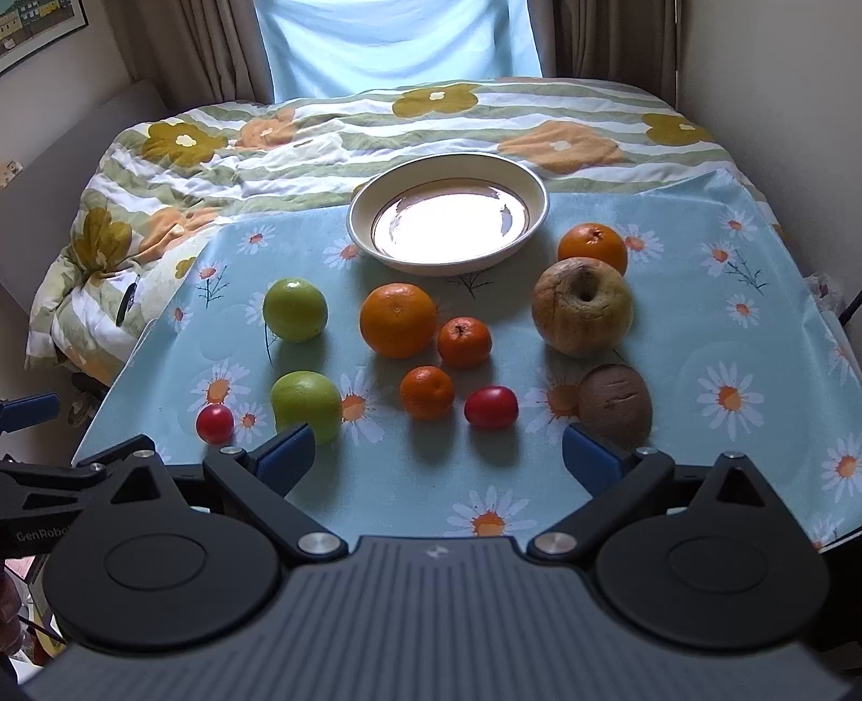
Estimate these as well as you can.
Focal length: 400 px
<question>Someone behind the camera has a finger on the green round fruit @ (294, 305). Should I tell them to slide it left or right to reach the small red tomato @ (492, 407)?
A. right
B. left</question>
<answer>A</answer>
<question>If the green round fruit @ (294, 305) and the small red tomato @ (492, 407) are sorted by x with reverse=True, which ends up last, the green round fruit @ (294, 305) or the small red tomato @ (492, 407)?
A. the small red tomato
B. the green round fruit</question>
<answer>B</answer>
<question>Which half of the photo should I crop off to remove the part of the blue daisy-print cloth @ (734, 351), right or left?
A. right
B. left</question>
<answer>A</answer>
